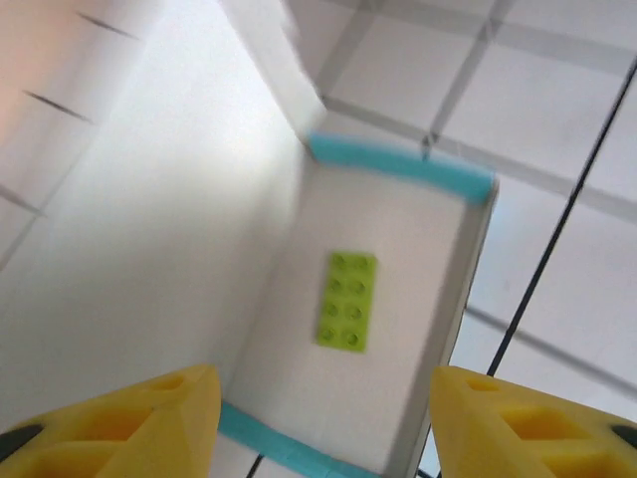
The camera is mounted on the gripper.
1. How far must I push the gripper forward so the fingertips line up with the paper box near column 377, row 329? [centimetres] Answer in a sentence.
The axial distance from the jaws to the paper box near column 377, row 329 is 13.9 centimetres.
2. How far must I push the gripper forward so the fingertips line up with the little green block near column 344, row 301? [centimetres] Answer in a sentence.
The axial distance from the jaws to the little green block near column 344, row 301 is 14.9 centimetres.
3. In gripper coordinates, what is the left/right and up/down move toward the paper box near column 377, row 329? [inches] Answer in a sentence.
To line the gripper up with the paper box near column 377, row 329 in its own frame, it should move 1.5 inches to the right and 3.8 inches down.
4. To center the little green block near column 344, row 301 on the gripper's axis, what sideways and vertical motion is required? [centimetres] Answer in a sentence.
To line the gripper up with the little green block near column 344, row 301 in its own frame, it should move 1.6 centimetres to the right and 8.0 centimetres down.
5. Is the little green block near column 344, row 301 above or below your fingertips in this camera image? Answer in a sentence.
The little green block near column 344, row 301 appears above the fingertips in the camera image.
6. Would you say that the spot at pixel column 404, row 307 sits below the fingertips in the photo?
No.
